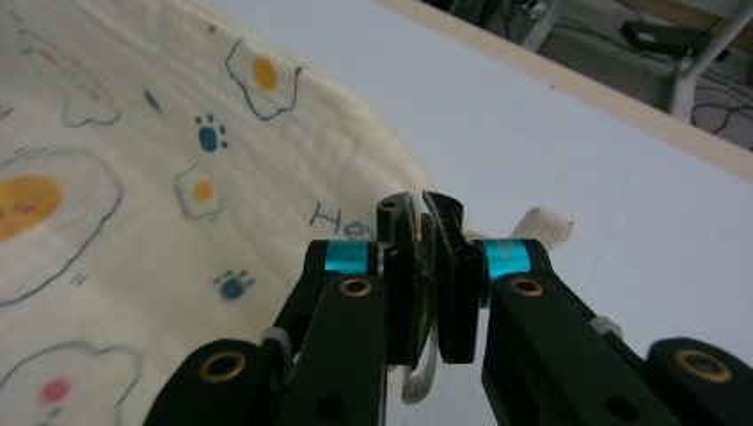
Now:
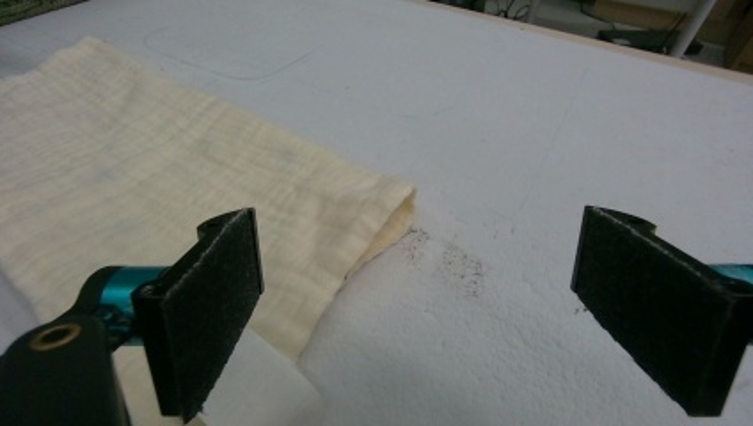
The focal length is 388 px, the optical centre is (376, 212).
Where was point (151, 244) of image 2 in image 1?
out of view
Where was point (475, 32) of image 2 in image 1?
[491, 86]
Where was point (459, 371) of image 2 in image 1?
out of view
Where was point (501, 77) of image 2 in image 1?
[517, 177]
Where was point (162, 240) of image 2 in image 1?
out of view
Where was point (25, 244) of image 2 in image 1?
out of view
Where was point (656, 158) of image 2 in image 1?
hidden
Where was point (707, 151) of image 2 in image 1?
out of view
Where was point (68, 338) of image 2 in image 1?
on the gripper
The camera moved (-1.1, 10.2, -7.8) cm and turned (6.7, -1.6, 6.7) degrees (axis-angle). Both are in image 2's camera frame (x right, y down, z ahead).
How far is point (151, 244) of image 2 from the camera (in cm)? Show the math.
Match in image 1: out of view, so can't triangulate
Estimated depth ≈ 18.2 cm
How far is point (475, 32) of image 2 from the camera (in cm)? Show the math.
Match in image 1: (491, 86)
Lens distortion: small
Corrected for the turn = (491, 86) rotated by (-6.7, 1.6, -6.7) degrees = (486, 121)
Parallax in y = 121 − 32 = 89 px
Pixels from centre = 121 − 212 = -91 px
Depth = (focal length × move down − pixels from centre × move ahead) ÷ parallax = (388 × 10.2 − (-91) × (-7.8)) ÷ 89 = (3957.6 − 709.8) ÷ 89 = 3247.8 ÷ 89 = 36.5 cm
